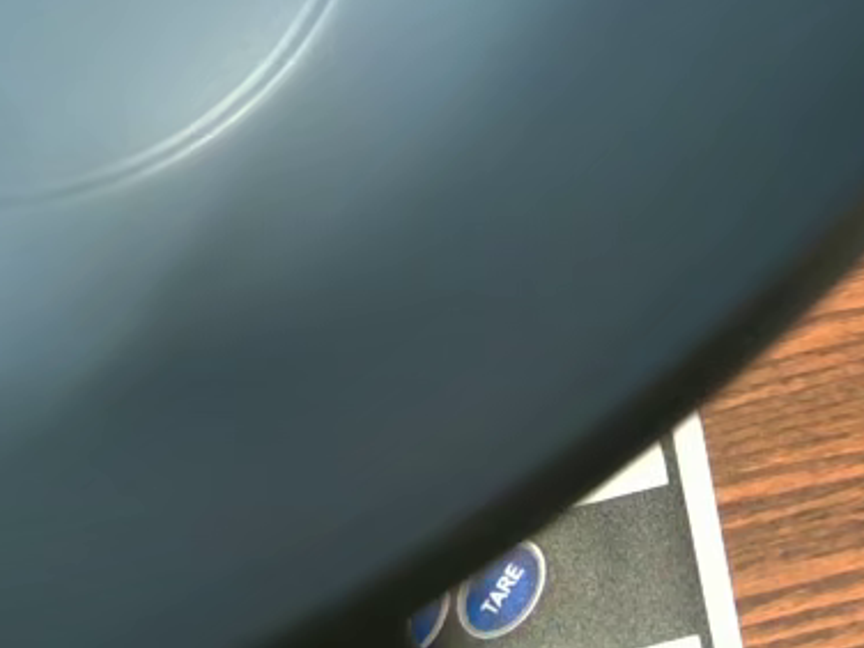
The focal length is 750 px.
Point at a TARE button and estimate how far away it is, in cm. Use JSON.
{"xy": [497, 591], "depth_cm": 10.7}
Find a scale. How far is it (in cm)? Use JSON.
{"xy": [649, 630], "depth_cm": 10.9}
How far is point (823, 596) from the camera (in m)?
0.128
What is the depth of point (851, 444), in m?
0.129
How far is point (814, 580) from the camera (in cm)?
12.8
